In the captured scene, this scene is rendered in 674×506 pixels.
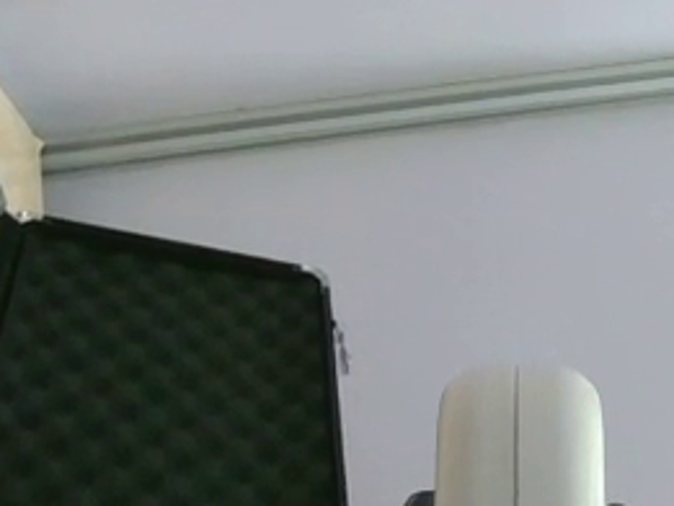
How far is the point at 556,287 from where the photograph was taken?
982 mm

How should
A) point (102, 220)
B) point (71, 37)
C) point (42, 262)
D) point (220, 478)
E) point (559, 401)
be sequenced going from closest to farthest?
1. point (559, 401)
2. point (220, 478)
3. point (42, 262)
4. point (71, 37)
5. point (102, 220)

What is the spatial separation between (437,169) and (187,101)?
0.227 m

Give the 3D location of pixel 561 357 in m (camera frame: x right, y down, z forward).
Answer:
(0.196, 0.091, 0.956)

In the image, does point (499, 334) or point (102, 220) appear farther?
point (102, 220)

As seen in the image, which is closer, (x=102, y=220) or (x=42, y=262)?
(x=42, y=262)

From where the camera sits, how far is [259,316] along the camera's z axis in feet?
2.478

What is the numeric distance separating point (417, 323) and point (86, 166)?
330 millimetres

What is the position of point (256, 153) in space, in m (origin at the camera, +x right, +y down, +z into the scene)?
(-0.069, -0.088, 1.063)

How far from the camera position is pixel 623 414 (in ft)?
3.049

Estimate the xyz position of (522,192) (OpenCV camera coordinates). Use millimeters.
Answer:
(172, -55, 1023)

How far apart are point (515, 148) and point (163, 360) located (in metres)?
0.463

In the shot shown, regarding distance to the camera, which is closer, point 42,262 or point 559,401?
point 559,401

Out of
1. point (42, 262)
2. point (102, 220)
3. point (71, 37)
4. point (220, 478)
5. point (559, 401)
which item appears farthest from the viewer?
point (102, 220)

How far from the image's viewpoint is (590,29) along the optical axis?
0.985 metres

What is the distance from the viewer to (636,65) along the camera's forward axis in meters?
1.025

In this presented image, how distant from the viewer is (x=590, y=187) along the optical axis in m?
1.018

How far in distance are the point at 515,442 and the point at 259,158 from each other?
0.963 m

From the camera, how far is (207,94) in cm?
101.6

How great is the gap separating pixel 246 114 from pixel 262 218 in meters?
0.093

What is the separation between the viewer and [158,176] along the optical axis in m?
1.062

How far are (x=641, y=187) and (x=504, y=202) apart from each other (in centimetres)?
12.8

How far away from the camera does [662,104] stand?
1.045 metres
